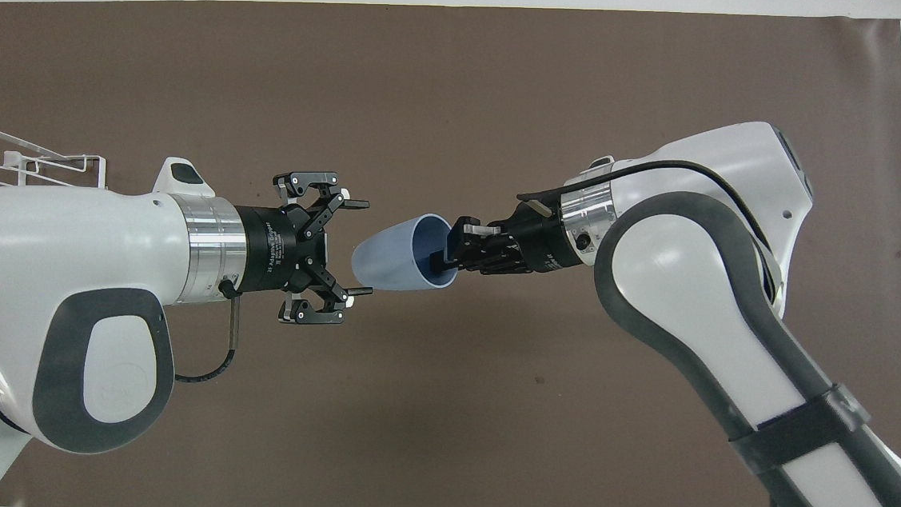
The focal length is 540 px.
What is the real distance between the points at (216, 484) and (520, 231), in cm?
62.6
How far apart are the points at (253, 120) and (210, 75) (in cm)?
10.0
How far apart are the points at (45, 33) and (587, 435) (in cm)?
107.4
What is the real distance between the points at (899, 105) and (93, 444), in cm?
115.7
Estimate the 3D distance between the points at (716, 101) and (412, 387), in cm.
66.7
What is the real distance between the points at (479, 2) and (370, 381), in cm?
63.2
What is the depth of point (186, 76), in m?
0.876
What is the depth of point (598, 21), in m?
0.884
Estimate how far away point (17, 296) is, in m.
0.321
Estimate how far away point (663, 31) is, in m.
0.884
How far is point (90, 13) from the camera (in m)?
0.884
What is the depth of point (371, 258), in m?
0.588
